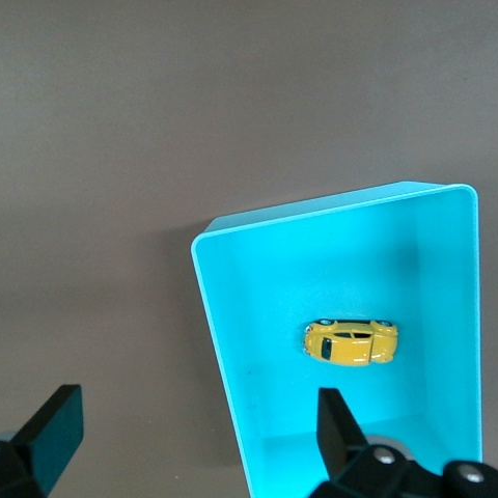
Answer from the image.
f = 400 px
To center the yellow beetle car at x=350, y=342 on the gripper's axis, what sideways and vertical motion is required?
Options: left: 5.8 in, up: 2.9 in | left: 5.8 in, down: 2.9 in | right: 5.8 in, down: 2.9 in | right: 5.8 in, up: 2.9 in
right: 5.8 in, down: 2.9 in
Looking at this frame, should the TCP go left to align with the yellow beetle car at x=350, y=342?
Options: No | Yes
No
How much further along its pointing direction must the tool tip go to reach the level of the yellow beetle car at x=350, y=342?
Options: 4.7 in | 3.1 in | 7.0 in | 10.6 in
10.6 in
